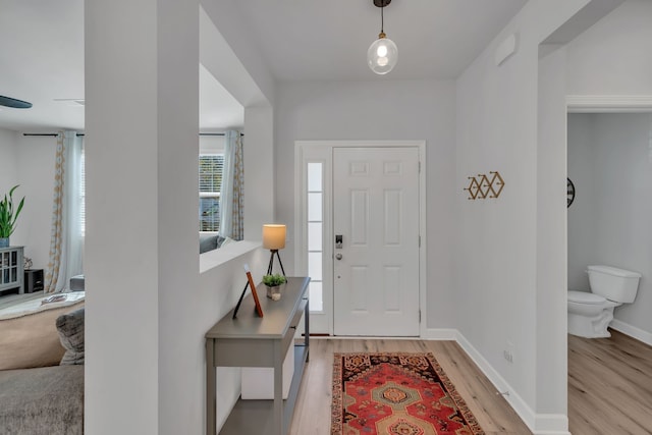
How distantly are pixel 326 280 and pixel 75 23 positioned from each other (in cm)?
290

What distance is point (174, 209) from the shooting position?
4.41 ft

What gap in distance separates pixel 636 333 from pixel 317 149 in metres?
3.72

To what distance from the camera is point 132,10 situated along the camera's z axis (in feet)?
3.87

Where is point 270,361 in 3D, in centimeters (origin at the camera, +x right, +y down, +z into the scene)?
(-28, 72, 166)

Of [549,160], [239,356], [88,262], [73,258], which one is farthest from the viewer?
[73,258]

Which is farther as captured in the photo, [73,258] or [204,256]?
[73,258]

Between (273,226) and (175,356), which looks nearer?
(175,356)

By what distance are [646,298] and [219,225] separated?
506 centimetres

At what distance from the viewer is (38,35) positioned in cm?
241

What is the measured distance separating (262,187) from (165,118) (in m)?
2.03

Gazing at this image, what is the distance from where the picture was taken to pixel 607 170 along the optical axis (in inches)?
143

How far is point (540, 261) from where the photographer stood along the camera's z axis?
6.76 feet

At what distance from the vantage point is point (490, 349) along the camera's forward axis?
268 cm

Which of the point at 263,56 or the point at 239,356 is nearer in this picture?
the point at 239,356

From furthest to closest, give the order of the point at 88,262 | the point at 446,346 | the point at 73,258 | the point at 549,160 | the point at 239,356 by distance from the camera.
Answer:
the point at 73,258 → the point at 446,346 → the point at 549,160 → the point at 239,356 → the point at 88,262

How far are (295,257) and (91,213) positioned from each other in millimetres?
2382

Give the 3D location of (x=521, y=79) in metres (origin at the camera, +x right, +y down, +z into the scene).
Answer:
(1.32, -0.93, 2.24)

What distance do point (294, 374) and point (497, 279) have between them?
5.61 ft

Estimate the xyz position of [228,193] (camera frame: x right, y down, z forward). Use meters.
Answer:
(-1.41, -0.35, 4.82)

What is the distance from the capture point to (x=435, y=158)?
11.3 ft

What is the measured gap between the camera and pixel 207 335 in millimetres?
1674

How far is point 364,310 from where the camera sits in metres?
3.50
